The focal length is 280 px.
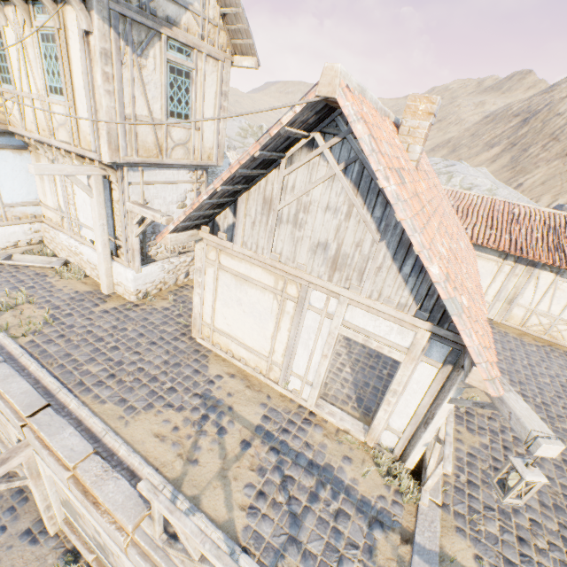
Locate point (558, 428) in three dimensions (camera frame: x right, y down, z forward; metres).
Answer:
(7.02, 3.70, 7.23)

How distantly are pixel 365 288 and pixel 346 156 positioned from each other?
2.08 metres

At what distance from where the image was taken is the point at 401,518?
15.6 ft

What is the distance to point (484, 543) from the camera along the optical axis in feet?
15.3

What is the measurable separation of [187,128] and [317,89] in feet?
20.3

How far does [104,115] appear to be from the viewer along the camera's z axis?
6.27 metres

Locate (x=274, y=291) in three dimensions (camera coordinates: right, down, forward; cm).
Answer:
(-19, 17, 585)

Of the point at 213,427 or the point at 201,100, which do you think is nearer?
the point at 213,427

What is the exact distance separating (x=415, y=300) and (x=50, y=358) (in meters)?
7.65

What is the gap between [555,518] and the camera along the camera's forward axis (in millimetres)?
5215

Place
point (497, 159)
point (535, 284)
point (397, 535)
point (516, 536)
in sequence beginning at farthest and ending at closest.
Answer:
1. point (497, 159)
2. point (535, 284)
3. point (516, 536)
4. point (397, 535)

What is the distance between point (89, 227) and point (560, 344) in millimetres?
17648

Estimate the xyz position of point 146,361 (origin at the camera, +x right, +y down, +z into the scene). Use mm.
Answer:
(-3257, 1866, 6746)

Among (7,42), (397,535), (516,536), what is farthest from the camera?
(7,42)

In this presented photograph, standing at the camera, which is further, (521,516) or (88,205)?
(88,205)

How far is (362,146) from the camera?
3320mm

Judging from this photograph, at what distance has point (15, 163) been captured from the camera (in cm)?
917

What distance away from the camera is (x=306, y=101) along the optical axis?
11.3 ft

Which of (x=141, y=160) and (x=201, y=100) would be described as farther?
(x=201, y=100)

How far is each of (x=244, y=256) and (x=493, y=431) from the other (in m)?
7.19

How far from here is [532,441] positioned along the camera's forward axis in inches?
122

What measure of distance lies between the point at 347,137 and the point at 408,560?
6.38m

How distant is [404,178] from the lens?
13.4 ft
